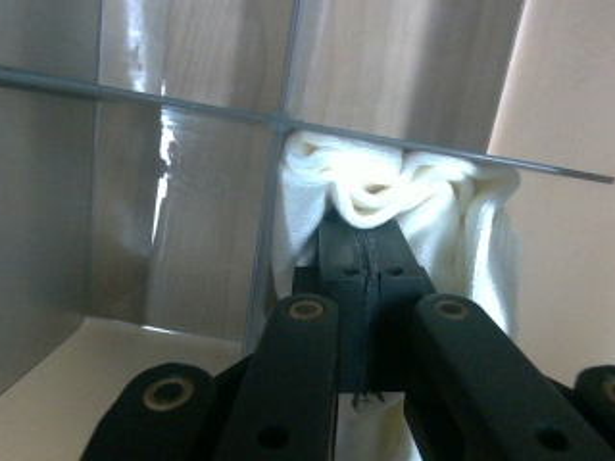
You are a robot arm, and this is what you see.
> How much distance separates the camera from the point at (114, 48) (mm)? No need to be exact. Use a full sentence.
The point at (114, 48) appears at a camera distance of 115 mm.
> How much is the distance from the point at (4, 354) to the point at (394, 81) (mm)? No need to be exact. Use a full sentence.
The direct distance between the point at (4, 354) and the point at (394, 81) works out to 120 mm.
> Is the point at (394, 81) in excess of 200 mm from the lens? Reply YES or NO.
NO
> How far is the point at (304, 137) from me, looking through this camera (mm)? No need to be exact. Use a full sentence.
The point at (304, 137) has a depth from the camera of 100 mm.
